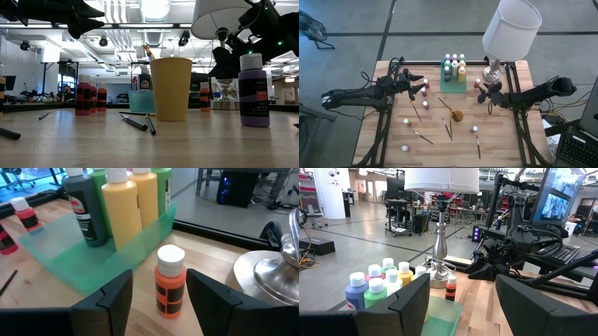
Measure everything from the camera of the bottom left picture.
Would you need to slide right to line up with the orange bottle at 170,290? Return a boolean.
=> True
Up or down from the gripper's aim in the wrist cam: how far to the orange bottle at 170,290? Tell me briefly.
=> It's 3.8 centimetres down.
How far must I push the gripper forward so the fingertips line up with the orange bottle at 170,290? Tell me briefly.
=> Estimated 3.8 centimetres.
